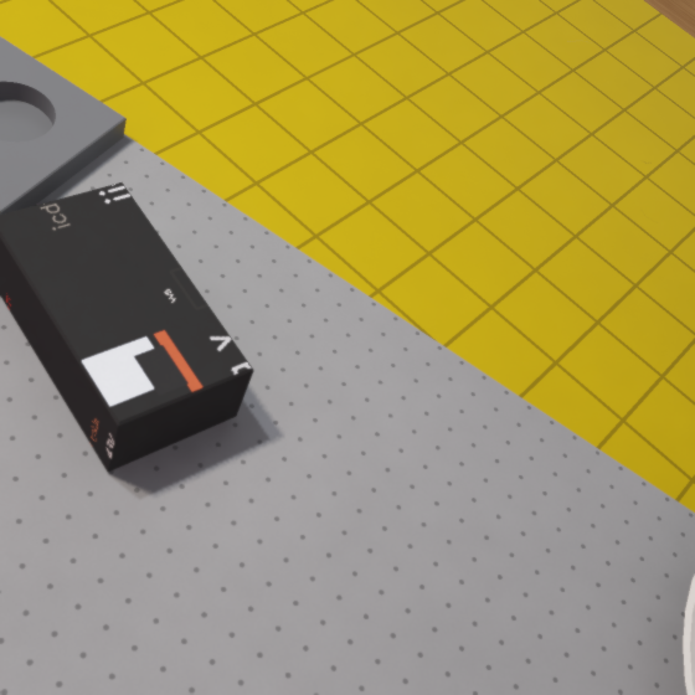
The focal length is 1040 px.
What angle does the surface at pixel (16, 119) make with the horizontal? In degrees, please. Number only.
0

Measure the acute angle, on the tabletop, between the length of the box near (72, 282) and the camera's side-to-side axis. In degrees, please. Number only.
54

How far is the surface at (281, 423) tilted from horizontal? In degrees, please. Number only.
0

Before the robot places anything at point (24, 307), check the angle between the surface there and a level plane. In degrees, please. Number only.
90

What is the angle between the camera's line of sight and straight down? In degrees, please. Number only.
40

